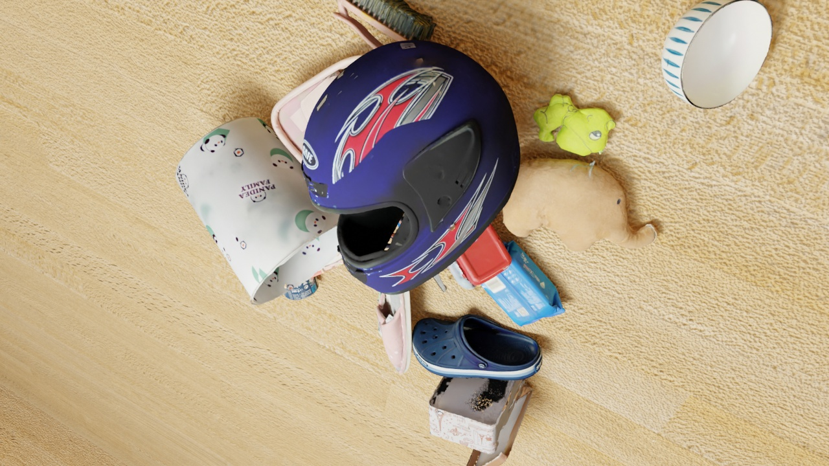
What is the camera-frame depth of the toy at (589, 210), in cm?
83.9
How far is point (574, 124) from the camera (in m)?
0.783
